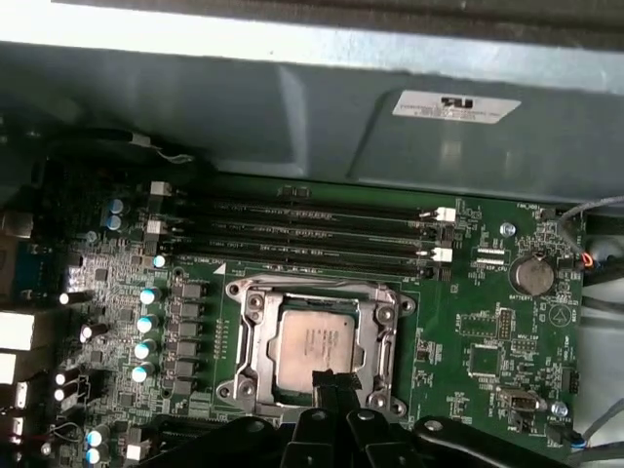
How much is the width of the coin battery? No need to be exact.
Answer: 2 cm.
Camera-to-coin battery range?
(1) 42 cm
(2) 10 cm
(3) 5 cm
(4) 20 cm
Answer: (4) 20 cm
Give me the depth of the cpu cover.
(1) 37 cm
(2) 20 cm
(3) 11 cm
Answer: (2) 20 cm
